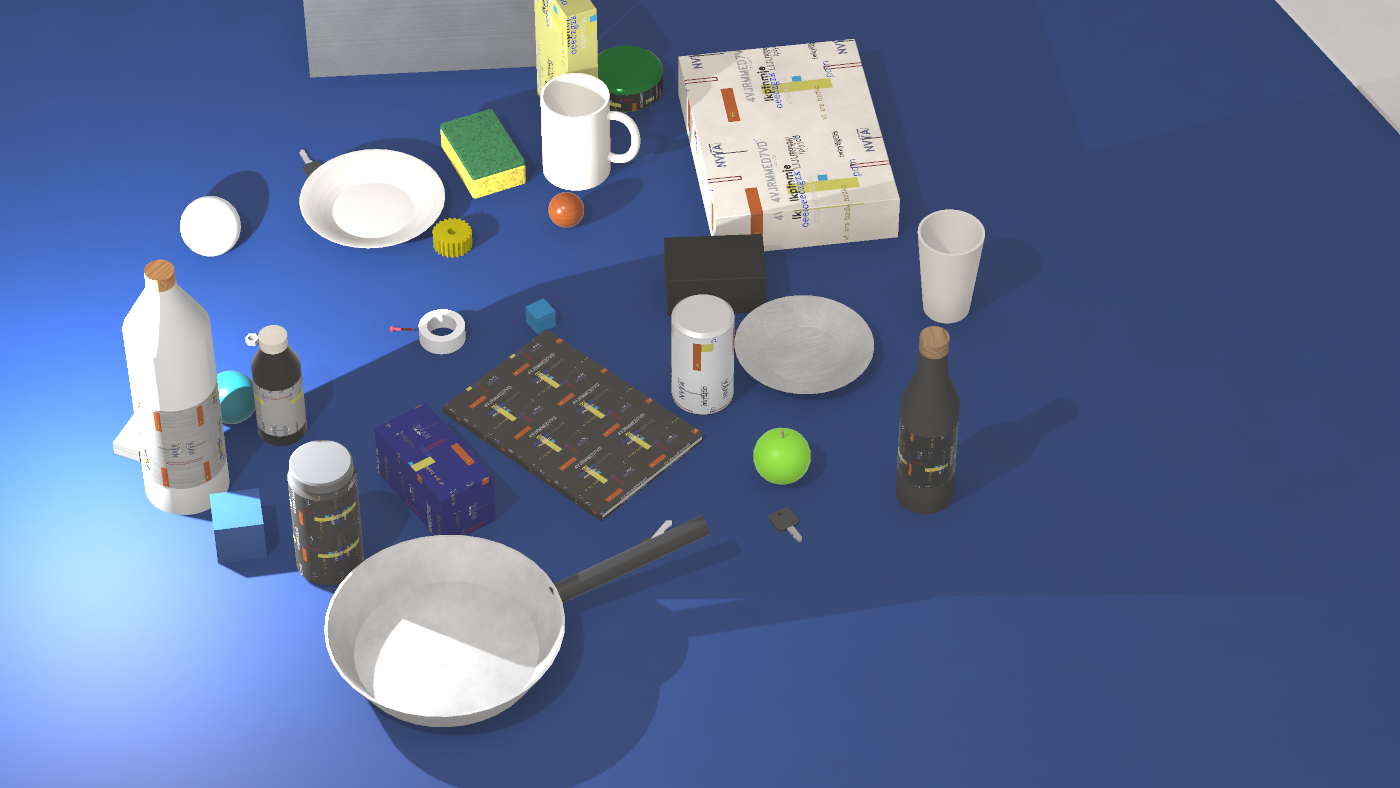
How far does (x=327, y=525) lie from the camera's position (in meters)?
3.940

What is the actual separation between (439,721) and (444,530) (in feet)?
0.829

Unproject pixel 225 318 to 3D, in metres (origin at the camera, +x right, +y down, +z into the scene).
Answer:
(-0.517, -0.082, 4.281)

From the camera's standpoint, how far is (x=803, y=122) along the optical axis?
4419 millimetres

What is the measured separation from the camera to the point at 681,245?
4.287 metres

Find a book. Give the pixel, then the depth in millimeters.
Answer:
(573, 424), 4158 millimeters

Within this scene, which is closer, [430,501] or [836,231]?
[430,501]

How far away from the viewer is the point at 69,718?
153.08 inches

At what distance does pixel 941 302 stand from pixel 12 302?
39.95 inches

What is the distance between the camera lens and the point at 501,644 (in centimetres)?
395.2

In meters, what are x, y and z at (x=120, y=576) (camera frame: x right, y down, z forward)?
(-0.593, 0.187, 4.019)

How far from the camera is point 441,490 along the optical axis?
157.84 inches

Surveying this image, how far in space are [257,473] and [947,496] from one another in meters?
0.723

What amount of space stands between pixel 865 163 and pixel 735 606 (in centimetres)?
62.3

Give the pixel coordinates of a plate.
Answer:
(372, 198)

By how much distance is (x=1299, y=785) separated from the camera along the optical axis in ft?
12.581

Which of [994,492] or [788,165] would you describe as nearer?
[994,492]

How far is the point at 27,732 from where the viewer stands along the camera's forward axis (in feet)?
12.716

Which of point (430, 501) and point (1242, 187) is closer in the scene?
point (430, 501)
